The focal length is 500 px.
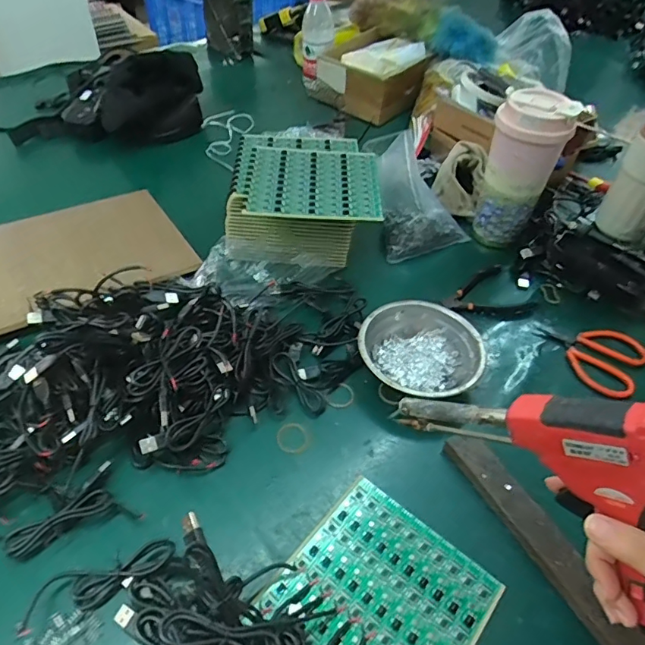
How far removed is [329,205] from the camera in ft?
1.84

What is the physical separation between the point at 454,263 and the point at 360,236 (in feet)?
0.46

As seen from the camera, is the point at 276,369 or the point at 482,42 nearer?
the point at 276,369

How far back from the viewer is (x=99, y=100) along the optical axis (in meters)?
0.78

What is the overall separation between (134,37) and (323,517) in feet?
7.30

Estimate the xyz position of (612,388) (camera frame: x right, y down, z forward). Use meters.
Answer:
(0.302, 0.068, 0.521)

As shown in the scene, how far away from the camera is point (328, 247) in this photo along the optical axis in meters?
0.62

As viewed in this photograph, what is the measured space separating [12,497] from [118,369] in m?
0.13

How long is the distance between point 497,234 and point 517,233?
26 millimetres

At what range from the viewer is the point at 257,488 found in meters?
0.44

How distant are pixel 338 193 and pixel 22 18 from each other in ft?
5.45

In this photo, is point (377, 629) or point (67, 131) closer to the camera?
point (377, 629)

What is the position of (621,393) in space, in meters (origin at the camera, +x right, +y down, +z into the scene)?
(0.308, 0.073, 0.517)

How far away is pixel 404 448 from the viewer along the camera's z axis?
471 mm

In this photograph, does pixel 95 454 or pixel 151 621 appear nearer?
pixel 151 621

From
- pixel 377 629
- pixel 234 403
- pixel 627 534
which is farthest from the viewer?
pixel 234 403

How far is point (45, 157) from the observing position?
797mm

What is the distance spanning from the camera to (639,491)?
0.27 meters

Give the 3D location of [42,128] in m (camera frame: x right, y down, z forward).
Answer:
(-0.445, -0.308, 0.794)

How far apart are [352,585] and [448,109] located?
2.242 feet

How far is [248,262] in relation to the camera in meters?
0.63

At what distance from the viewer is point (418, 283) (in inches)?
28.44

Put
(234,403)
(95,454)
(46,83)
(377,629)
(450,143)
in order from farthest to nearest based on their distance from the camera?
1. (46,83)
2. (450,143)
3. (234,403)
4. (95,454)
5. (377,629)
